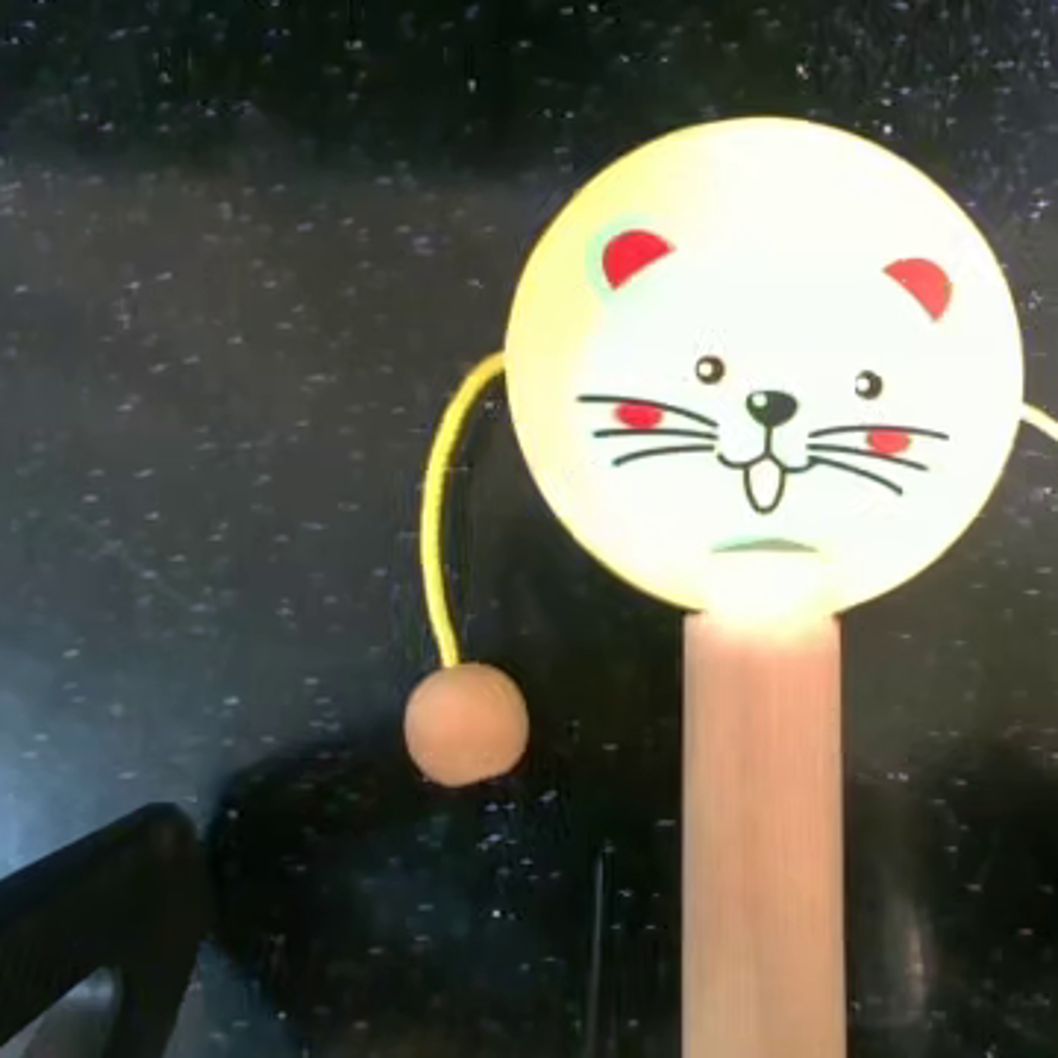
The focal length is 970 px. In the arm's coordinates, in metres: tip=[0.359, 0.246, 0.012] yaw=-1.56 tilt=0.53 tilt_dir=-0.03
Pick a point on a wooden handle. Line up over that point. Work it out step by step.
Wooden handle: at (762, 824)
Spot straight below the gripper: (665, 833)
Offset right in the image ≈ 0.009 m
Offset up in the image ≈ 0.005 m
Image right, in the arm's axes = (cos(yaw), sin(yaw)) = (cos(-1.56), sin(-1.56)) = (0.011, -1.000)
Image up, in the arm's axes = (-sin(yaw), cos(yaw)) = (1.000, 0.011)
Move = offset right * image right + offset up * image up = 0.009 * (0.011, -1.000) + 0.005 * (1.000, 0.011) = (0.005, -0.009) m
Target = tip + move = (0.359, 0.246) + (0.005, -0.009) = (0.364, 0.237) m
Distance to move = sqrt(0.005^2 + (-0.009)^2) = 0.010 m
Lined up already (within 0.02 m)? 0.010 < 0.02, so yes
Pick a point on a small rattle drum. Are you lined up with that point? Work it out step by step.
Small rattle drum: at (762, 371)
Spot straight below the gripper: (665, 833)
Offset right in the image ≈ 0.008 m
Offset up in the image ≈ 0.046 m
Image right, in the arm's axes = (cos(yaw), sin(yaw)) = (cos(-1.56), sin(-1.56)) = (0.011, -1.000)
Image up, in the arm's axes = (-sin(yaw), cos(yaw)) = (1.000, 0.011)
Move = offset right * image right + offset up * image up = 0.008 * (0.011, -1.000) + 0.046 * (1.000, 0.011) = (0.046, -0.007) m
Target = tip + move = (0.359, 0.246) + (0.046, -0.007) = (0.405, 0.239) m
Distance to move = sqrt(0.046^2 + (-0.007)^2) = 0.047 m
Lined up (within 0.02 m)? 0.047 >= 0.02, so no
